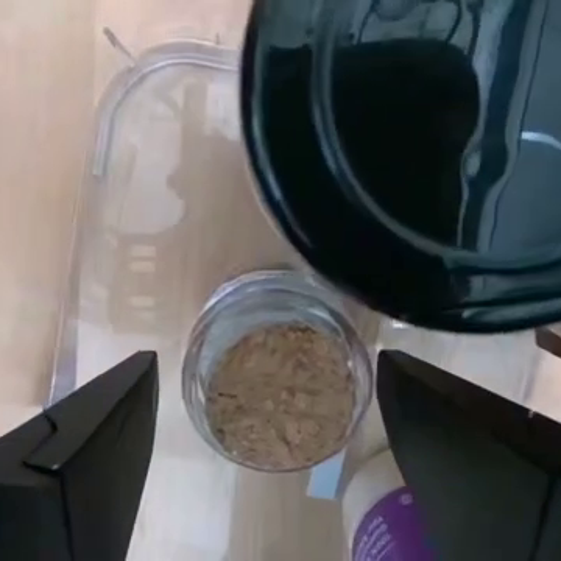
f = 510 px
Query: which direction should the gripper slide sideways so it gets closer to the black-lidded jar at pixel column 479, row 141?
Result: Right.
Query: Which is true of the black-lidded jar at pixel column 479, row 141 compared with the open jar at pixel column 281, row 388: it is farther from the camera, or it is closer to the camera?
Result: Closer.
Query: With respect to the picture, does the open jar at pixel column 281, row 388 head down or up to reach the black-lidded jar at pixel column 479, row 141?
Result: Up.
